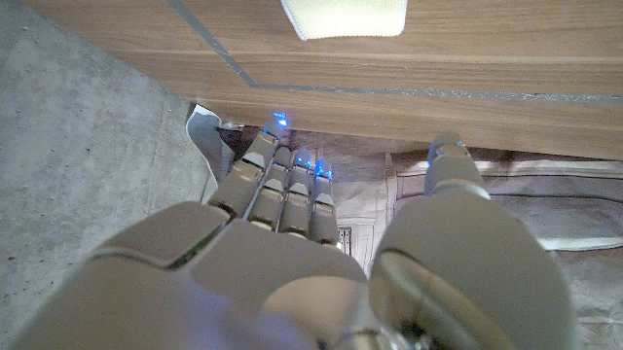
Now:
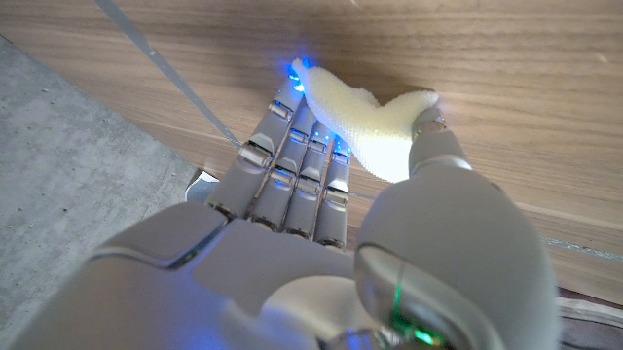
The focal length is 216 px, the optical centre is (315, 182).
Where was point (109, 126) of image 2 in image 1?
[96, 64]
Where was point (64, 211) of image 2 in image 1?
[88, 150]
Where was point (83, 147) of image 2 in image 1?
[81, 87]
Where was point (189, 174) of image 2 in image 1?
[184, 109]
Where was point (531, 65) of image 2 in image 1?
out of view
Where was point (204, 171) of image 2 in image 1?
[198, 104]
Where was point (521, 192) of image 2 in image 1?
[476, 43]
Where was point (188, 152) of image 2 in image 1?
[178, 82]
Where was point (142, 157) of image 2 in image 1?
[136, 94]
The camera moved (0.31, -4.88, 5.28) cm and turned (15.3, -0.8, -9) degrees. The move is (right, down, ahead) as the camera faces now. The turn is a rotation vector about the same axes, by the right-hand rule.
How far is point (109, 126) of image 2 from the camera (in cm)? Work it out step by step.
Same point in image 1: (96, 64)
Lens distortion: small, but non-square pixels can throw off triangulation
Depth by eye ≈ 34.9 cm
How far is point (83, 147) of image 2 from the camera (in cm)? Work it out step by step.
Same point in image 1: (81, 87)
Lens distortion: small, but non-square pixels can throw off triangulation
Depth by eye ≈ 32.5 cm
